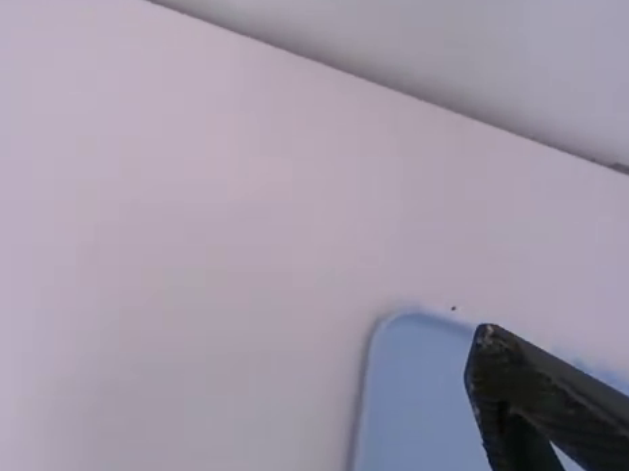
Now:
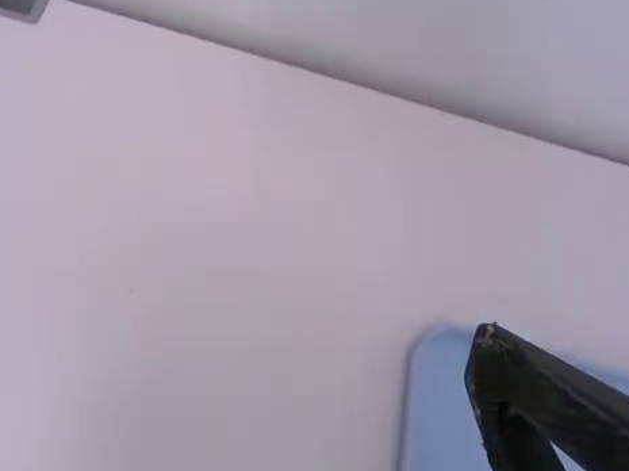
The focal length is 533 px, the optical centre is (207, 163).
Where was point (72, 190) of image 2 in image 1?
[39, 159]
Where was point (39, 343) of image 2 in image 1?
out of view
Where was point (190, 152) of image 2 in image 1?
[162, 127]
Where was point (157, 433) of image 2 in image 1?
[114, 407]
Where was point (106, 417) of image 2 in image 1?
[63, 390]
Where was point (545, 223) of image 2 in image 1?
[510, 216]
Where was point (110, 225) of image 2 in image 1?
[76, 197]
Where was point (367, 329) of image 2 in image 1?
[329, 312]
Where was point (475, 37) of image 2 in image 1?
[454, 26]
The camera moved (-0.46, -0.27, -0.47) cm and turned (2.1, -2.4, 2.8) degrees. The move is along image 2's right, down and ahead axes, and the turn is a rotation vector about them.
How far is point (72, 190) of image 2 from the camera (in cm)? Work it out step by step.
Match in image 1: (39, 159)
Lens distortion: small
Without the rotation = (39, 159) rotated by (-2.1, 2.4, -2.8) degrees = (64, 186)
Shift in x = 64 − 72 = -8 px, too small to triangulate
Depth ≈ 35.9 cm
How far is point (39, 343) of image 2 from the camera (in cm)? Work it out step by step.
Match in image 1: out of view, so can't triangulate
Depth ≈ 31.6 cm
